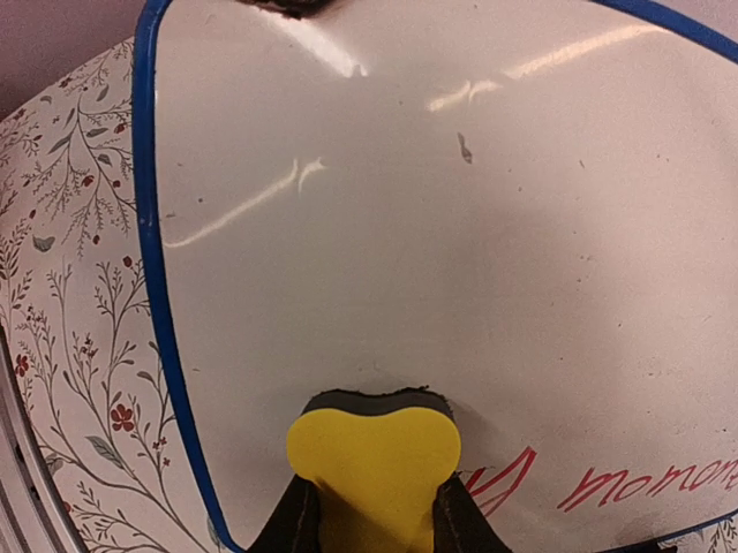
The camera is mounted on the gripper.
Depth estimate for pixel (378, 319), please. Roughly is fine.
That's 0.09 meters.
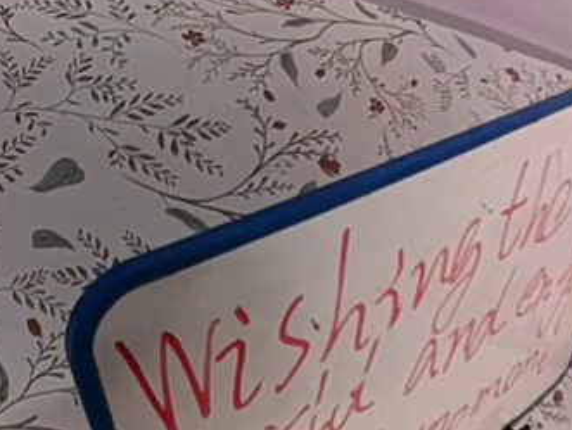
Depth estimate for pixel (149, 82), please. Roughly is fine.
That's 0.36 meters.
